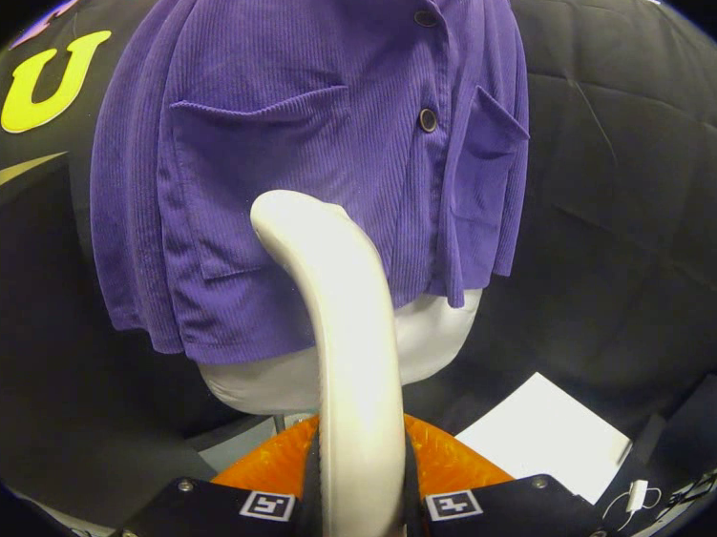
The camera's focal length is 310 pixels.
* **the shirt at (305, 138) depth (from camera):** 20.3 cm
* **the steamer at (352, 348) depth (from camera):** 11.2 cm
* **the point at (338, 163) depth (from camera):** 22.6 cm
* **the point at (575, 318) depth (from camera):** 59.3 cm
